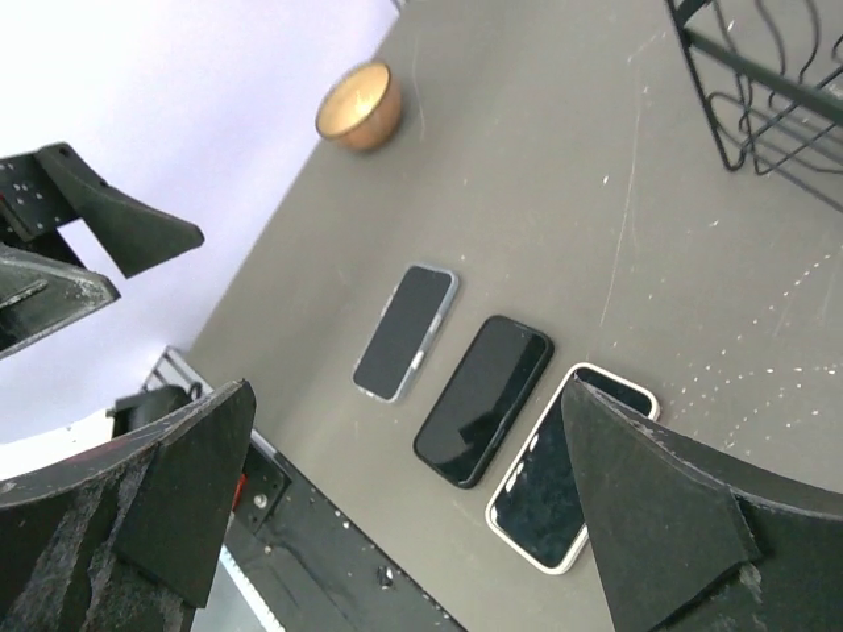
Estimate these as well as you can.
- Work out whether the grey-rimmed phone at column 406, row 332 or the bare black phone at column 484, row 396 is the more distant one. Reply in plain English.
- The grey-rimmed phone is the farther one.
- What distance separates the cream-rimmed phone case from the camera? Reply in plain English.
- Estimated at 39.1 cm.
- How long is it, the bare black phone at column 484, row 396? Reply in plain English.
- I'd say 15.2 cm.
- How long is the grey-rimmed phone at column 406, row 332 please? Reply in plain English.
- It's 14.9 cm long.
